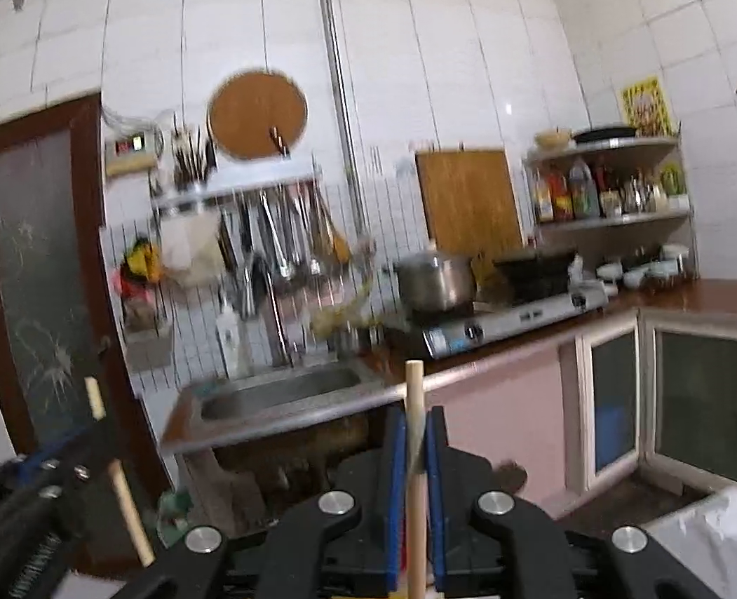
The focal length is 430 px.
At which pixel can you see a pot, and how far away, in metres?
[436,280], 1.261 metres

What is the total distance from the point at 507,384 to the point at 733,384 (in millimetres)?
746

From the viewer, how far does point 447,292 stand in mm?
1264

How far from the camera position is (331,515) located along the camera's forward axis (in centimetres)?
7.3

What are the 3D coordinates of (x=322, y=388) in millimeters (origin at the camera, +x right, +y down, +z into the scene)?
(-123, 235, 1133)

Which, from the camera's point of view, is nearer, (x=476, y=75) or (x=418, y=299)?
(x=418, y=299)

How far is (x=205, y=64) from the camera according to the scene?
1376 mm

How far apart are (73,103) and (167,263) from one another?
80.5 centimetres

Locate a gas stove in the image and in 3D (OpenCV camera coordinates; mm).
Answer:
(516, 318), at (433, 56, 1216)

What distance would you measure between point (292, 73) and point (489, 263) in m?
1.05

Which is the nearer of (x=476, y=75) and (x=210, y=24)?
(x=210, y=24)

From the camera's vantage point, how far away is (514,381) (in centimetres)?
120.8

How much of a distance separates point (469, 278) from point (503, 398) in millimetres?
377

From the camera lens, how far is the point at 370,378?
1.14 metres

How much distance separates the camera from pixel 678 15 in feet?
3.99

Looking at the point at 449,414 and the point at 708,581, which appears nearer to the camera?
the point at 708,581

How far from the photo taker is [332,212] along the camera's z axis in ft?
5.08

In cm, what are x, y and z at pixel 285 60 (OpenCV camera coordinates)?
(-33.9, -91.7, 147.0)

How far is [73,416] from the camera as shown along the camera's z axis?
1.32 m
